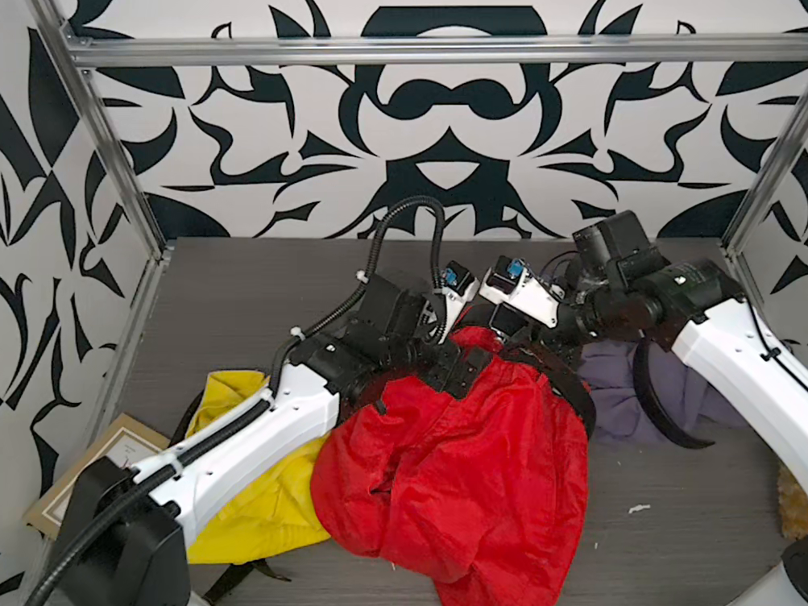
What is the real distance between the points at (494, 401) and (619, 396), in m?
0.286
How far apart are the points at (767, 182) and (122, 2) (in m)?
1.123
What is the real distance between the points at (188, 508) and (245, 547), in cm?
40.1
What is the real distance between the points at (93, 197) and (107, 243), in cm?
8.8
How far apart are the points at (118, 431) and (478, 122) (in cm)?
77.9
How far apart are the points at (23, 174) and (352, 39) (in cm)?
51.9
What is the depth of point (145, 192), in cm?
116.3
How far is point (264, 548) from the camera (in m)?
0.811
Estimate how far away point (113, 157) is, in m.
1.084
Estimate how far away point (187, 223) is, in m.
1.227
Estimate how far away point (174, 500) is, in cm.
44.4
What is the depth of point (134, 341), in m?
1.128
